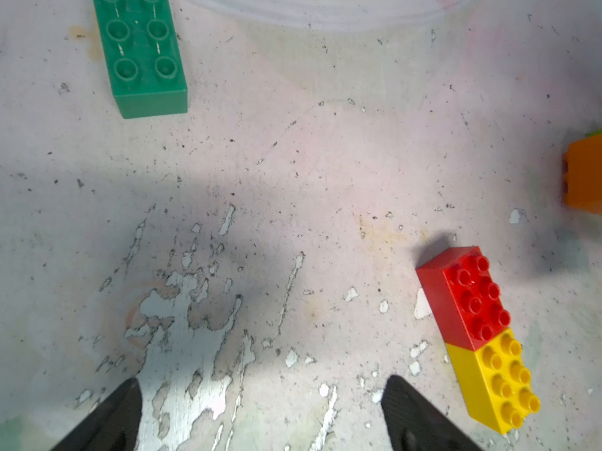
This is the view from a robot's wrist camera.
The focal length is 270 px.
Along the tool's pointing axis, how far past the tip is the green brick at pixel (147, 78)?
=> 2.8 inches forward.
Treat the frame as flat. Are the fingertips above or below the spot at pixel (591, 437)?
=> The fingertips appear above the spot at pixel (591, 437) in the frame.
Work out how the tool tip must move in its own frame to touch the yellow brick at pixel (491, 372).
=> You'd move 5.1 inches to the right, 1.9 inches down and 1.5 inches forward.
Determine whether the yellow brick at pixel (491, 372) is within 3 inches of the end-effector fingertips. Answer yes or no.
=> no
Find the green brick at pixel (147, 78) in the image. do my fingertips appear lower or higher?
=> The fingertips are lower in the image.
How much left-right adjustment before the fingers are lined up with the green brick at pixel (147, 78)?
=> That's 2.0 inches to the left.
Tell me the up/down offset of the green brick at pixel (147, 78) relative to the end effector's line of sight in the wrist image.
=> It's 3.5 inches up.
